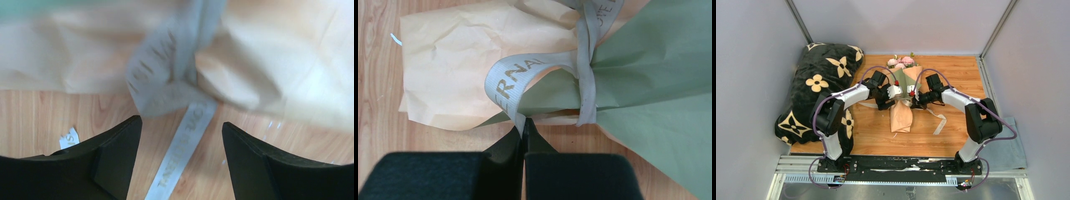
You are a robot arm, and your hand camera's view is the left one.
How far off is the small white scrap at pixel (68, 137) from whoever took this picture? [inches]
~8.0 in.
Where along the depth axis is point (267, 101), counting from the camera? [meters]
~0.108 m.
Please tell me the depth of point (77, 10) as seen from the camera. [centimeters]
~15.6 cm.
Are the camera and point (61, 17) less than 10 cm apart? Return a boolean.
False
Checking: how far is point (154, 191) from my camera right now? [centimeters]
~21.1 cm.
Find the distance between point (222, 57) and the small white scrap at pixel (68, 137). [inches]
~7.6 in.
